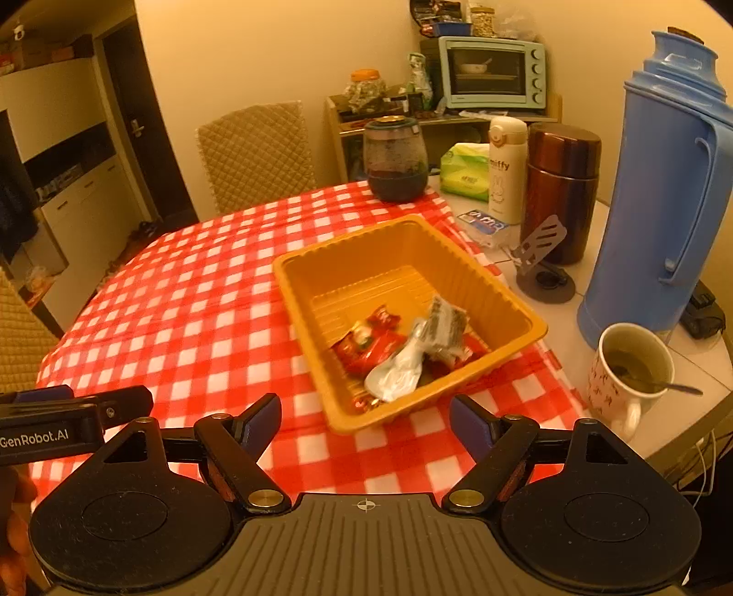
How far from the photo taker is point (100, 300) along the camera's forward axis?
1.893 feet

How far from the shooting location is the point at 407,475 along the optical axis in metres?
0.272

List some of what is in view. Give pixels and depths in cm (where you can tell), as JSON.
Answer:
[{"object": "orange tray", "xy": [458, 257], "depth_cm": 38.4}, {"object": "blue thermos", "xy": [664, 184]}, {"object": "checked table", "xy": [183, 294], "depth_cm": 52.8}, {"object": "mug", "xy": [628, 372], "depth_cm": 26.6}]

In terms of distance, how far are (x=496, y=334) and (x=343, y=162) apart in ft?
3.193

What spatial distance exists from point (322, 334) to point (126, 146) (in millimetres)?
3276

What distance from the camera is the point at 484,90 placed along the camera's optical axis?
3.401 feet

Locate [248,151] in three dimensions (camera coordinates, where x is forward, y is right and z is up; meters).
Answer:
(1.145, -0.445, 0.632)

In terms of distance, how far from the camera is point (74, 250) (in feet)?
5.729

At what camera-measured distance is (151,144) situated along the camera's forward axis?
2427 mm

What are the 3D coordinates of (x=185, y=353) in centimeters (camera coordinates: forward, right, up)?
(42.1, -24.6, -5.0)

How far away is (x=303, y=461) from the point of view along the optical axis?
293 mm

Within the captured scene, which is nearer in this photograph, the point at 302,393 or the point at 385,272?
the point at 302,393

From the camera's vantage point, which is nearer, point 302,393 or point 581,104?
point 302,393

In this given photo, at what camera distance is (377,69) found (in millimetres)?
1170

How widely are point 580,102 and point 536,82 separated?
0.209 meters

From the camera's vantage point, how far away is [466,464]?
0.270m

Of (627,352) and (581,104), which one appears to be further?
(581,104)

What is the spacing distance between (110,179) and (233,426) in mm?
3234
